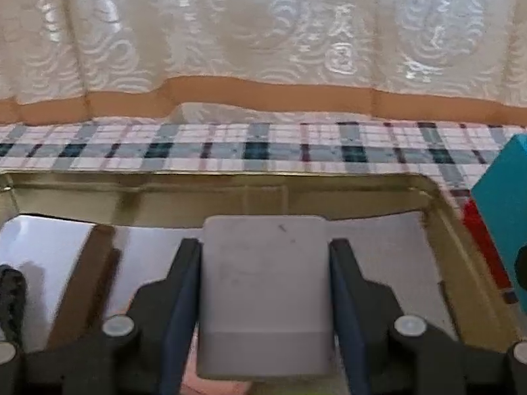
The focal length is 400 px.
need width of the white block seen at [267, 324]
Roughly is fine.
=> 3 cm.
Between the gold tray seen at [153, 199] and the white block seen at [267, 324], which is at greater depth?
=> The gold tray.
